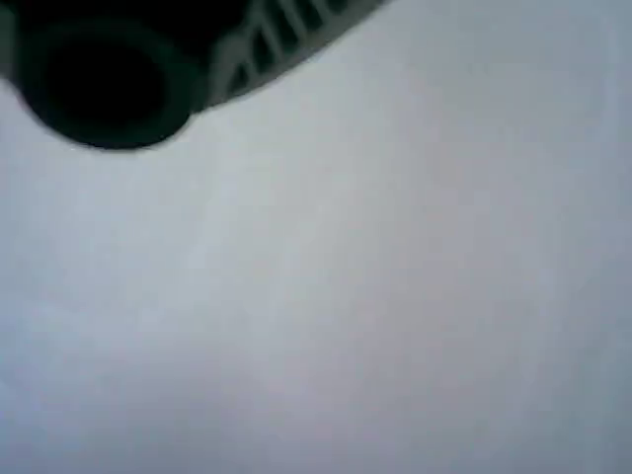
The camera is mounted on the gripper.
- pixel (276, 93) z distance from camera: 195 mm
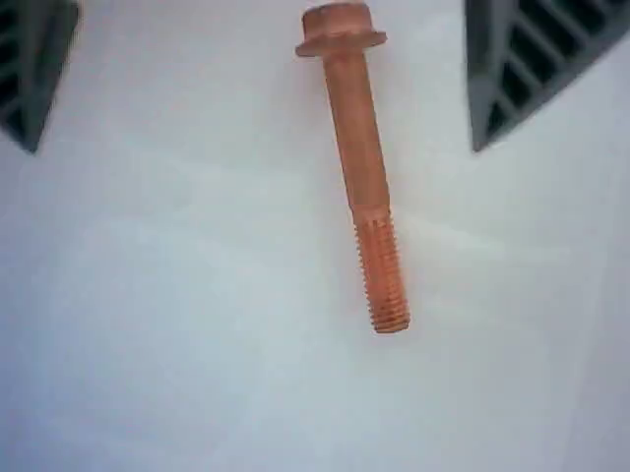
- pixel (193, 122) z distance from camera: 224 mm
